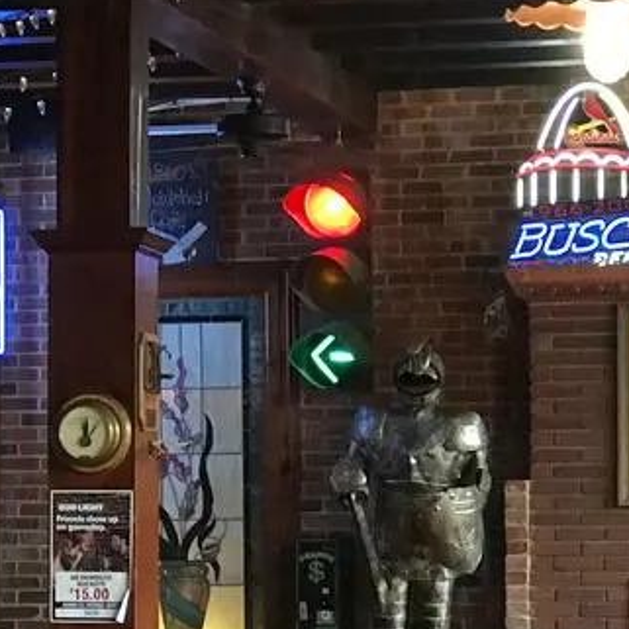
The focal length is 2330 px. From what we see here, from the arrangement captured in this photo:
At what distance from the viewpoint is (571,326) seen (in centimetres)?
986

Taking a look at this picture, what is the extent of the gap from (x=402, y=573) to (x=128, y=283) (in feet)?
8.23

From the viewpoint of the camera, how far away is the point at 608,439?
982 centimetres

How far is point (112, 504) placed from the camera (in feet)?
24.1

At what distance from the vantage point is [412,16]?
8932mm

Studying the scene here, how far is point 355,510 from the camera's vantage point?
9.40 metres

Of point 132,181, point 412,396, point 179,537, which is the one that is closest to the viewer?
point 132,181

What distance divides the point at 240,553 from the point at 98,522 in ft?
11.9

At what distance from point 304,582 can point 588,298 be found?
73.6 inches

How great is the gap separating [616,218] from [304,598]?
7.34 ft

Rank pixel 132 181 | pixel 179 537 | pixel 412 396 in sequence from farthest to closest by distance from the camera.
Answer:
pixel 179 537 > pixel 412 396 > pixel 132 181

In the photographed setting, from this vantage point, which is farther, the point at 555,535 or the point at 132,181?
the point at 555,535

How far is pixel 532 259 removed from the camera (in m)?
9.93

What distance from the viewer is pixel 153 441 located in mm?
7530

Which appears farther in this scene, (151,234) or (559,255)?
(559,255)

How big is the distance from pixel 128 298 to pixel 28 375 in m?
3.83

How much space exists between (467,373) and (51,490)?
3.51m

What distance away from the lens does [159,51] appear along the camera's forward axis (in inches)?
363

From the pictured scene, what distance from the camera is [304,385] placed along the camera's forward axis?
428 inches

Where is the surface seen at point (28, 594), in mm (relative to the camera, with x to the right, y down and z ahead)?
(-1366, 1336, 11036)

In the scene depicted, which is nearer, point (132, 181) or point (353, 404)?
point (132, 181)

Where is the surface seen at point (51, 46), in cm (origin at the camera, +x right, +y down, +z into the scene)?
(-103, -105, 919)

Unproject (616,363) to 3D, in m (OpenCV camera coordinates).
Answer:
(1.27, 0.21, 9.82)
